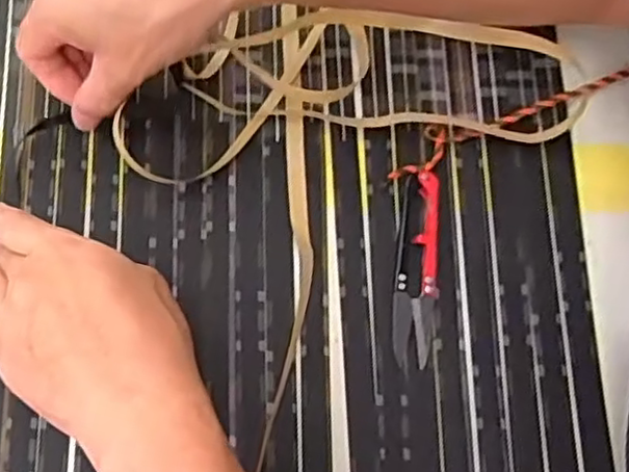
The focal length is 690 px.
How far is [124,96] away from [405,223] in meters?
0.168

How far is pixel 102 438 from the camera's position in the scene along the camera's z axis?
246 mm

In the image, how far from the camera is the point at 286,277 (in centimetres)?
38.0

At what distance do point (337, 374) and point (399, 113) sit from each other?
0.490ft

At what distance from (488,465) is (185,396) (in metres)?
0.189

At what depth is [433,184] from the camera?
1.317 feet

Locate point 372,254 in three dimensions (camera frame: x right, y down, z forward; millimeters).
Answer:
(28, 11, 389)

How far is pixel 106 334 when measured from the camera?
259 millimetres

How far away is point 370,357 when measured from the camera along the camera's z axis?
0.376 meters

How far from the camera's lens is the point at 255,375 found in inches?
14.21

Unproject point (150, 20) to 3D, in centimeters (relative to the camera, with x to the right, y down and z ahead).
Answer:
(-7.6, -9.7, 31.2)

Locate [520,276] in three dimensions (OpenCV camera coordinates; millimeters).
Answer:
(107, 24, 405)

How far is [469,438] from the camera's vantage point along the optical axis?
14.64 inches

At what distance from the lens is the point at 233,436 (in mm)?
348

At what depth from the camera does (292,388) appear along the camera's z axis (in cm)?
36.3
